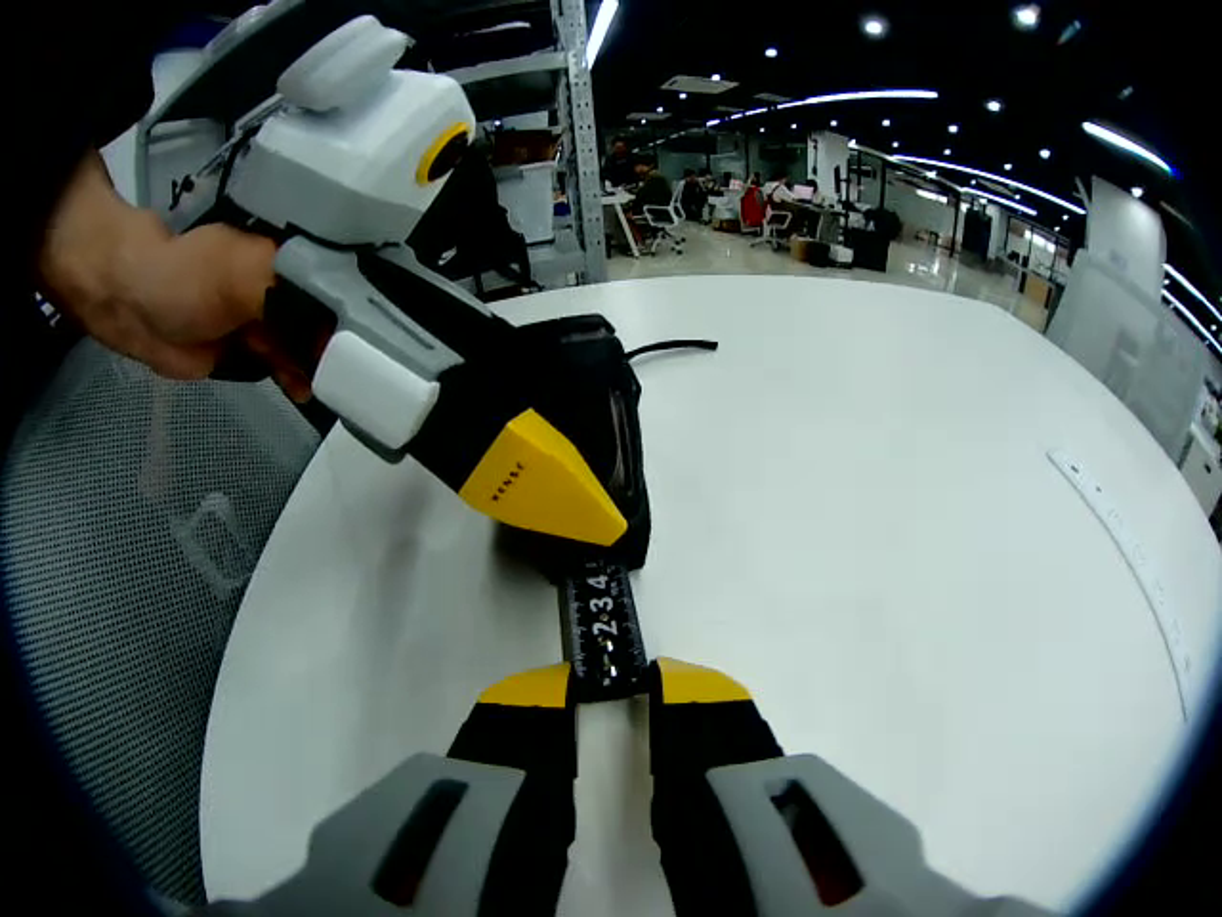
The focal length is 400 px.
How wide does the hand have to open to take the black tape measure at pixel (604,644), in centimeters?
2.3

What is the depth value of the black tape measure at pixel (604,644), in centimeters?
11.9

